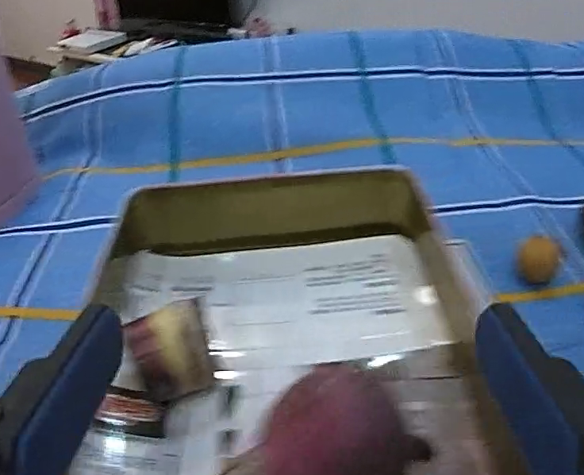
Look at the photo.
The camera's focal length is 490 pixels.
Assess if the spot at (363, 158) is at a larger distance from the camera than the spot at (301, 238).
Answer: yep
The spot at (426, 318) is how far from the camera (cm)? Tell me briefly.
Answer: I'd estimate 21.9 cm.
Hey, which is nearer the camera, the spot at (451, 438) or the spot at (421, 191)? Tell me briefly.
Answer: The spot at (451, 438) sits closer.
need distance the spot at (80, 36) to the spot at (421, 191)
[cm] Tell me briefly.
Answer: Somewhere around 237.7 cm.
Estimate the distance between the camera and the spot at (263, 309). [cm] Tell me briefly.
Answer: About 23.4 cm.
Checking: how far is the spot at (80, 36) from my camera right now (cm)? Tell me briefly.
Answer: It's about 209.3 cm away.
